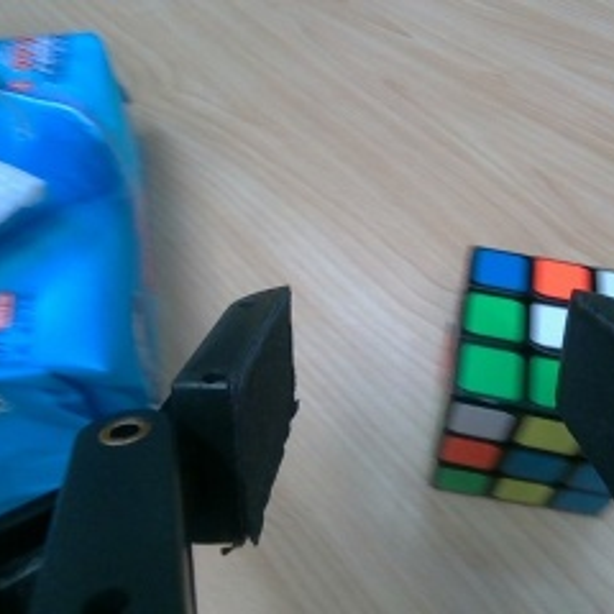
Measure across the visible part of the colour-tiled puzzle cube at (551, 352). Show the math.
Physical size ≈ 7.4 cm
Edges: (525, 501), (567, 262)
Size in pixels = √((567 − 525)² + (501 − 262)²) = 243 px
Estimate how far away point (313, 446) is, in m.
0.189
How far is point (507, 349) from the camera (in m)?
0.147
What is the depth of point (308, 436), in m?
0.191
